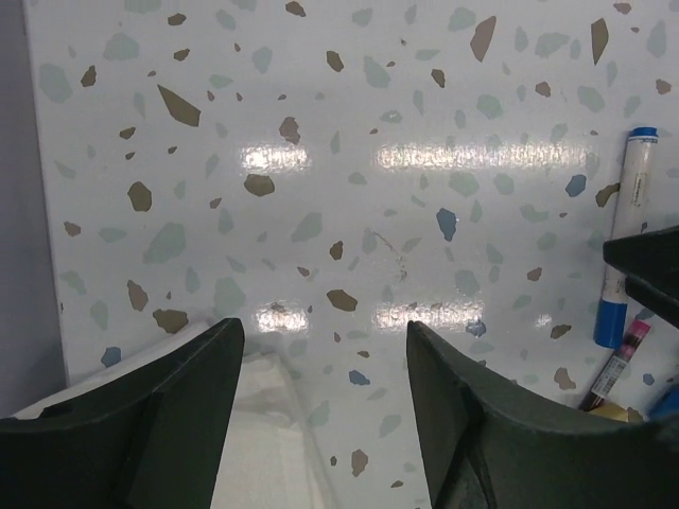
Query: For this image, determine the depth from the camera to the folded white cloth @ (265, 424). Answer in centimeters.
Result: About 25.5cm from the camera.
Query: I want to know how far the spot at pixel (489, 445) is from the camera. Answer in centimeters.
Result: Somewhere near 6.7cm.
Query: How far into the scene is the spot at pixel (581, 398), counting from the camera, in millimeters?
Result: Its depth is about 291mm.
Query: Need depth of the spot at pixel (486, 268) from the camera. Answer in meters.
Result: Approximately 0.276m.
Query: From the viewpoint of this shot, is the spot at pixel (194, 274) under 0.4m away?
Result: Yes
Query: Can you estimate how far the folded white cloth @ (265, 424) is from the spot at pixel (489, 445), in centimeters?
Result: Around 21.5cm.
